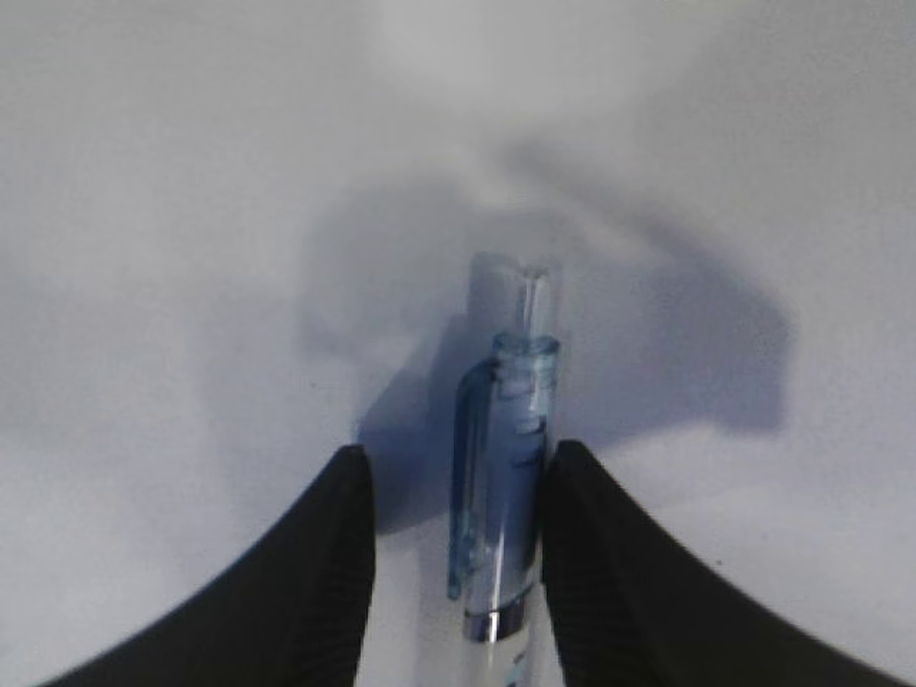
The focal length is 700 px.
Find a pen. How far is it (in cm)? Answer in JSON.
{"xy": [504, 407], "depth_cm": 11.1}
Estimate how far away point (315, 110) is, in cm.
10.9
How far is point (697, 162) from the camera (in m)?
0.110
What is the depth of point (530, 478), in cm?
11.4
